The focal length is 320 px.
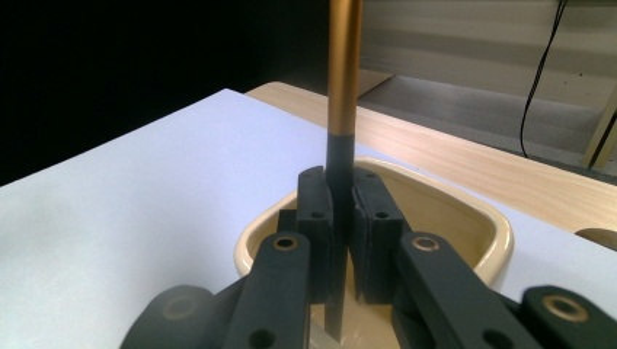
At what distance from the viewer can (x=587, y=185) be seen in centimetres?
28.8

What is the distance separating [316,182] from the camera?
0.316ft

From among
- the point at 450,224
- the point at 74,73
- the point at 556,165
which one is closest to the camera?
the point at 450,224

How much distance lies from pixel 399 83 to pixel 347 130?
2.06 meters

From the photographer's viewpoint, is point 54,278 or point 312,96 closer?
point 54,278

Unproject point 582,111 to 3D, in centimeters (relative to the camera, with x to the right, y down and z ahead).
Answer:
(109.5, -24.9, 124.9)

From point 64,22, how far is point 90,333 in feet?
2.33

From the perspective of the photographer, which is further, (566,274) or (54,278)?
(54,278)

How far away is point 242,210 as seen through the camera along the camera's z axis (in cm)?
30.5

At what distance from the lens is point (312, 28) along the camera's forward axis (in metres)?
1.12

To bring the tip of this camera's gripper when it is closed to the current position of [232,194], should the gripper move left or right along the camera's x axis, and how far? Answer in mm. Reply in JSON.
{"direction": "left", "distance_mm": 87}

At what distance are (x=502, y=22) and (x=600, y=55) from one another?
0.31m

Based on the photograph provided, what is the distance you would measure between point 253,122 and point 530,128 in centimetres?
140.8

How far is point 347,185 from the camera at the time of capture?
3.63 inches

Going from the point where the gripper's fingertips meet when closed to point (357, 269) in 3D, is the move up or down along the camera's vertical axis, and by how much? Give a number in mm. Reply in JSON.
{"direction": "down", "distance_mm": 19}

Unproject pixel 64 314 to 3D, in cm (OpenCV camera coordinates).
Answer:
(-18.7, 10.9, 24.1)

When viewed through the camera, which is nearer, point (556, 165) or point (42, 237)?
point (42, 237)

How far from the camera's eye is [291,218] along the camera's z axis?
8.9cm

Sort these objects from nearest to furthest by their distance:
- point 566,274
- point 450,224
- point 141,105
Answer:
point 450,224
point 566,274
point 141,105

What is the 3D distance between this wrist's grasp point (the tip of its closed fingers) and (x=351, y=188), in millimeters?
20

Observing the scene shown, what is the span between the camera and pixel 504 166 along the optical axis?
325mm

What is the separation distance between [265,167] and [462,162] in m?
0.21

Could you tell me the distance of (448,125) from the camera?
1539mm

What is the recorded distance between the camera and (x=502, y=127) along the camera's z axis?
4.735 feet

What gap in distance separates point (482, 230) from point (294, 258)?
87 mm

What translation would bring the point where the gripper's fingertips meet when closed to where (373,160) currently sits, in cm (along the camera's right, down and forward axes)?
(2.2, -1.3, 3.9)

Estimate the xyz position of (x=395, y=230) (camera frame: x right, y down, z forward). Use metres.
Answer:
(0.021, 0.013, 0.075)
